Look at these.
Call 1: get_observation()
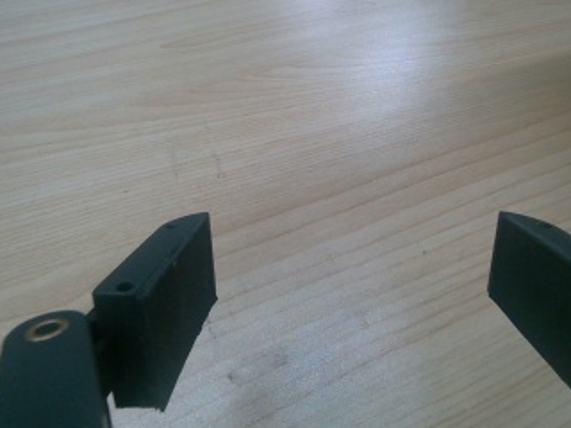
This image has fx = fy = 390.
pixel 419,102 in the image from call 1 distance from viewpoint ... 21.6 cm
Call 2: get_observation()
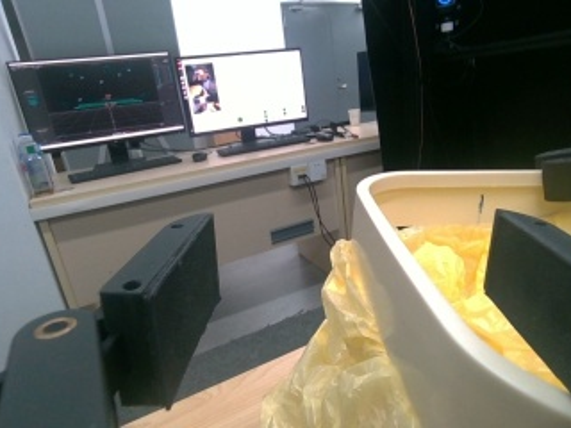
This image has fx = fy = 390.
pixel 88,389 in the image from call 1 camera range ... 5.2 cm
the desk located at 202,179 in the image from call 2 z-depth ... 149.7 cm
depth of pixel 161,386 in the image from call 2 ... 7.1 cm
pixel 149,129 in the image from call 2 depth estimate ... 174.9 cm
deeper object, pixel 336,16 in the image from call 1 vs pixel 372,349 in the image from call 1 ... pixel 336,16 in the image from call 1
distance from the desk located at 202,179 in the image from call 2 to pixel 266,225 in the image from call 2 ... 34.7 cm
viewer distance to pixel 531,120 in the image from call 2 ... 120.5 cm
